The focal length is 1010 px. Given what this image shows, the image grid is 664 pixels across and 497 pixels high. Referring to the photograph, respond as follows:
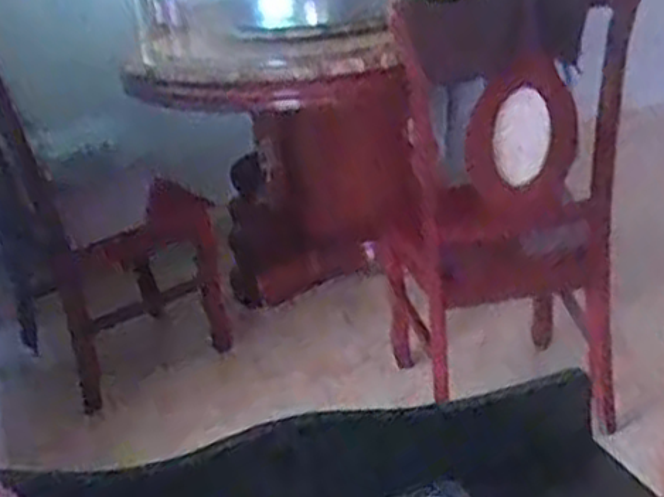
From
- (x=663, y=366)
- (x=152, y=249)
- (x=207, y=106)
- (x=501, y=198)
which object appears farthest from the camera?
(x=152, y=249)

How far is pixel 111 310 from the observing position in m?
2.526

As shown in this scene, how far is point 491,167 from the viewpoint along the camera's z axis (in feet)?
5.746

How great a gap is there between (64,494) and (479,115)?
1.168 metres

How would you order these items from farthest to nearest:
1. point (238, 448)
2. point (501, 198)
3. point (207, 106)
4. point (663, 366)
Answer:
1. point (207, 106)
2. point (663, 366)
3. point (501, 198)
4. point (238, 448)

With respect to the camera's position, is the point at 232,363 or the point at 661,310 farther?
the point at 232,363

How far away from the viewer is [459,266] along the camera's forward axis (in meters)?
1.944

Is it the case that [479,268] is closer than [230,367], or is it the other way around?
[479,268]

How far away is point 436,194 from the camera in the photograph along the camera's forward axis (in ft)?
6.411

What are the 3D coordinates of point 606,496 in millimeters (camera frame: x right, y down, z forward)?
(219, 197, 814)

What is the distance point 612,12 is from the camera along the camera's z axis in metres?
1.649

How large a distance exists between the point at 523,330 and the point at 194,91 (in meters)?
0.923

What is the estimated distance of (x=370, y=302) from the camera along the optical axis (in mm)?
2578

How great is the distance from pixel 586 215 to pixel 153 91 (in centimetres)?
95.1

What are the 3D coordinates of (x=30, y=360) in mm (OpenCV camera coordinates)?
(-825, 306, 2716)

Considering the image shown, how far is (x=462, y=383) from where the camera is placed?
7.237 ft

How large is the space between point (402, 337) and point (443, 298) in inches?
14.81

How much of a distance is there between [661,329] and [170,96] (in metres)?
1.186

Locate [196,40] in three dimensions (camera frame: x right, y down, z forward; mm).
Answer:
(-352, -538, 2592)

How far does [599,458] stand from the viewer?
0.816 meters

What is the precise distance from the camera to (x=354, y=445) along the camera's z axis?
30.61 inches

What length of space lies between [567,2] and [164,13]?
4.012ft

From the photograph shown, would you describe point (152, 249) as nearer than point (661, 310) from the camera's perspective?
No
